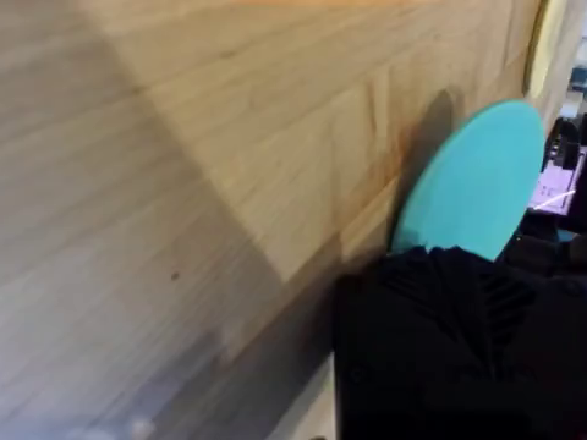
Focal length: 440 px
If you stretched a string from the spot at (73, 171) straight to the spot at (64, 331), how long would it be?
Answer:
roughly 2.5 centimeters
Between the spot at (448, 31) and the spot at (427, 357), which is at greater depth?
Answer:
the spot at (448, 31)
the depth at the spot at (395, 157)?
Answer:
roughly 17.2 centimeters
